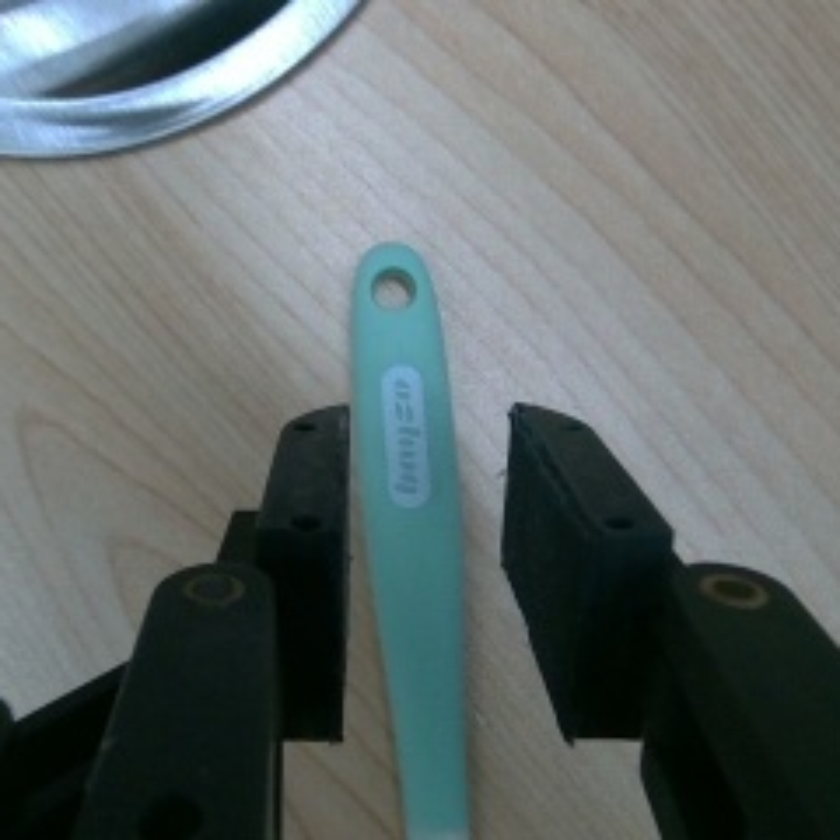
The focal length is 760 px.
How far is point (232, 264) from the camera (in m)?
0.141
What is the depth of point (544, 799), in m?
0.140
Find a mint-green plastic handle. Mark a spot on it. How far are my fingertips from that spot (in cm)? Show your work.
Where the fingertips would meet: pixel (425, 477), depth ≈ 11.2 cm
Mint-green plastic handle: pixel (400, 376), depth ≈ 13.3 cm
Forward = object depth - fingertip depth = 13.3 - 11.2 = 2.1 cm
Right of the fingertips ≈ -0.3 cm
Down from the fingertips ≈ -1.6 cm
Distance = √(forward² + right² + down²) = √(2.1² + (-0.3)² + (-1.6)²) = 2.7 cm
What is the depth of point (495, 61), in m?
0.141
